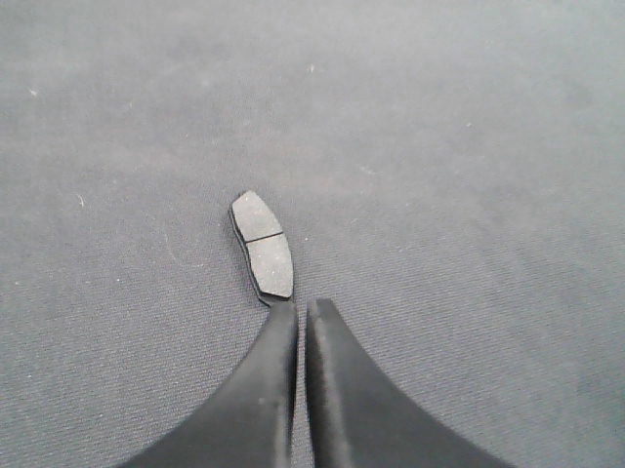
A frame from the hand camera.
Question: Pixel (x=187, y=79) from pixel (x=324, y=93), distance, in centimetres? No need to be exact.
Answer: 15 cm

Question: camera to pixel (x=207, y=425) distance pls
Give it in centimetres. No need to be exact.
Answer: 7 cm

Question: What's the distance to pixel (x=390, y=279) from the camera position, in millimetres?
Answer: 395 mm

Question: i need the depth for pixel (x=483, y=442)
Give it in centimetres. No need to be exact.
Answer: 33 cm

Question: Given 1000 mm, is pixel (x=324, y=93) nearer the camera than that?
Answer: Yep

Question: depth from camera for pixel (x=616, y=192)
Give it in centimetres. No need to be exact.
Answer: 49 cm

